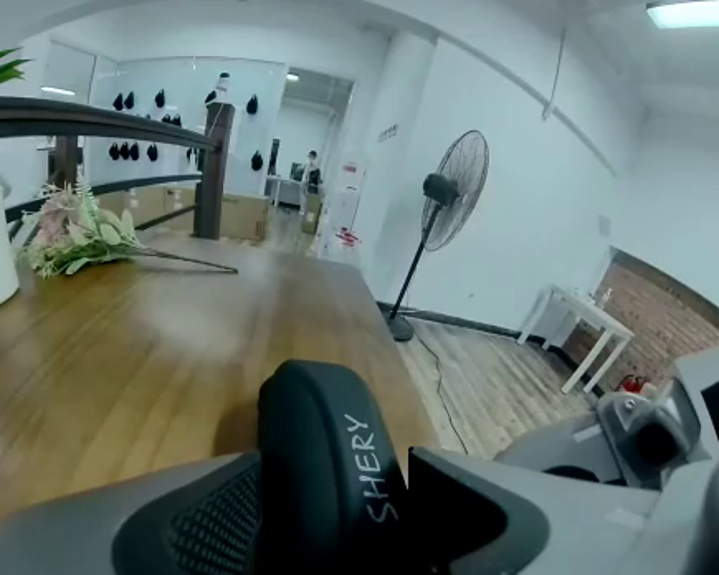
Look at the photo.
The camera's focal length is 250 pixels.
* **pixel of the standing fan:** (458, 190)
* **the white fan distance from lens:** not in this picture
